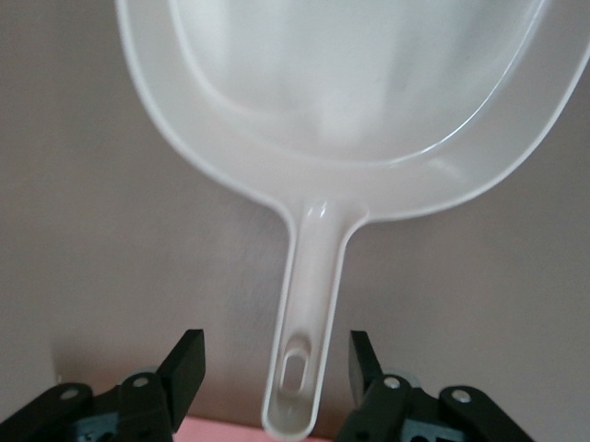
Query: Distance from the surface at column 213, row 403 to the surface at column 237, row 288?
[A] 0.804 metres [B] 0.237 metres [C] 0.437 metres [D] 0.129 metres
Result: [D]
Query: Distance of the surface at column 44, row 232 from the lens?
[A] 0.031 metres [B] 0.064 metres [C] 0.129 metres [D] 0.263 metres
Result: [D]
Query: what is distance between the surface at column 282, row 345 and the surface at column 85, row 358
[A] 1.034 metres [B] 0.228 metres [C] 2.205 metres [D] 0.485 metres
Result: [B]
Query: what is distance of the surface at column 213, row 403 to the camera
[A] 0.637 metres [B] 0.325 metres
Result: [B]
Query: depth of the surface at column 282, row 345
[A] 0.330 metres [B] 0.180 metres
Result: [B]
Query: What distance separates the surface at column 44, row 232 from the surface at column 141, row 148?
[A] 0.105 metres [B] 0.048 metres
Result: [A]
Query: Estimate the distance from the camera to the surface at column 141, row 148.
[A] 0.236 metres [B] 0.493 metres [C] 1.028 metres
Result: [A]
